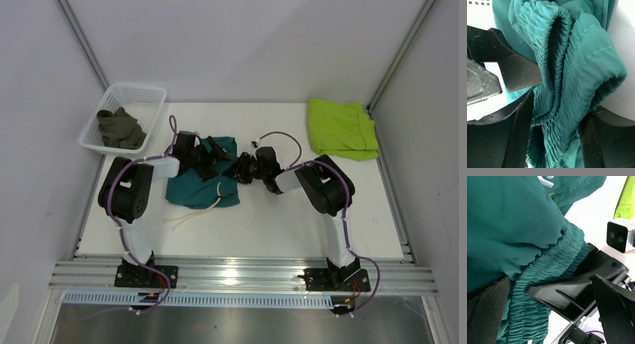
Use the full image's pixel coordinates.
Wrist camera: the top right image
- Camera-to-spot at (590, 31) range?
- 88 mm.
- Which would the camera see as farther away: the teal waistband at (559, 70) or the spot at (520, 57)?
- The spot at (520, 57).
- Taking depth into account, what's the distance between the teal waistband at (559, 70) and the spot at (634, 52)?
- 59 mm.
